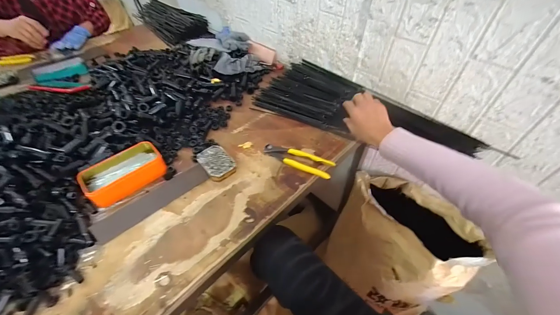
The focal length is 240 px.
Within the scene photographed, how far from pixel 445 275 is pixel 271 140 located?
0.481 m

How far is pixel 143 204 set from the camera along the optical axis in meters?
0.462

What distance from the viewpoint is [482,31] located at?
421mm

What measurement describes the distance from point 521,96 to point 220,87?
0.672m

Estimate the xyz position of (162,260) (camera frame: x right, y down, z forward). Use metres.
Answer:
(-0.199, 0.175, 0.403)

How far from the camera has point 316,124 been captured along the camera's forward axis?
0.616m

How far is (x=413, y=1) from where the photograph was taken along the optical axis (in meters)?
0.472

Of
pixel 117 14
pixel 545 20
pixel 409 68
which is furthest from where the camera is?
pixel 117 14

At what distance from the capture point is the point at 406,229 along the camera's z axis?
1.864 feet

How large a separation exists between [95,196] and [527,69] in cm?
80.7

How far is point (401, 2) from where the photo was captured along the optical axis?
486 mm

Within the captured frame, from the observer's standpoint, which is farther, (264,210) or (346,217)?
(346,217)

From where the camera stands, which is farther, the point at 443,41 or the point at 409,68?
the point at 409,68

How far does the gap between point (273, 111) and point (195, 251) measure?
404 mm

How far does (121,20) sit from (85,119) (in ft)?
4.737

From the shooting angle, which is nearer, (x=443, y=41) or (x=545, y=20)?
(x=545, y=20)

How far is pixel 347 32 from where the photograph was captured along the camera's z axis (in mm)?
599

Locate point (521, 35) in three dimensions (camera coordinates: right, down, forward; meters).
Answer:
(0.398, -0.201, 0.391)

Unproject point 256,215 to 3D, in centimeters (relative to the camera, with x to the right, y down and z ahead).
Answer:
(-4.4, 11.0, 45.0)

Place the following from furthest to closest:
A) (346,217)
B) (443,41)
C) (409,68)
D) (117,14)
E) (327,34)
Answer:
1. (117,14)
2. (346,217)
3. (327,34)
4. (409,68)
5. (443,41)

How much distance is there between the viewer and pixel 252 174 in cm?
51.9

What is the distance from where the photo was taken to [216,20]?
3.070 feet

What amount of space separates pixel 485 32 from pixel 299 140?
401mm
